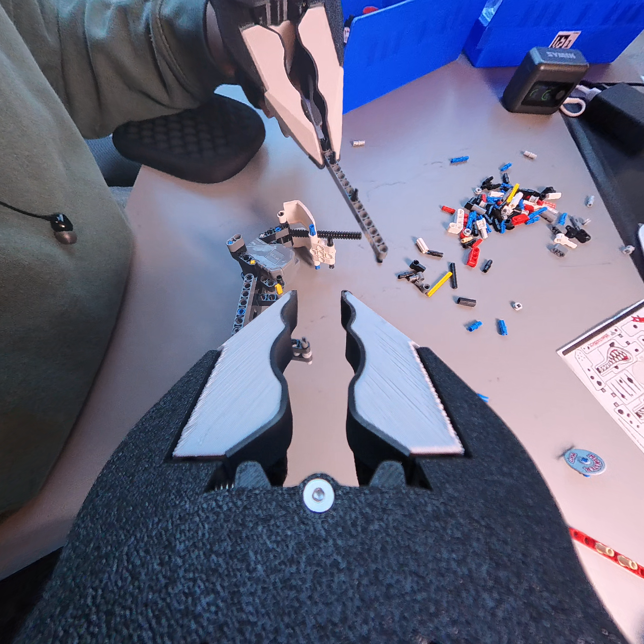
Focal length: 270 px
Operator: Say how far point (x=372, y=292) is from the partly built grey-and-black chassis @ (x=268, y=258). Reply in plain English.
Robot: The Euclidean distance from point (x=372, y=292) to the partly built grey-and-black chassis @ (x=268, y=258) measures 11 cm.
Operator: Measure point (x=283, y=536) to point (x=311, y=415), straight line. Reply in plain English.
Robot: The segment joining point (x=283, y=536) and point (x=311, y=415) has a length of 19 cm.
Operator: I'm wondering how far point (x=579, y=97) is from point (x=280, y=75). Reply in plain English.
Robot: The direct distance between point (x=280, y=75) and point (x=579, y=97) works out to 51 cm.
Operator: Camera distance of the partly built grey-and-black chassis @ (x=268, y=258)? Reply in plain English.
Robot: The z-distance from the camera to the partly built grey-and-black chassis @ (x=268, y=258) is 22 cm.
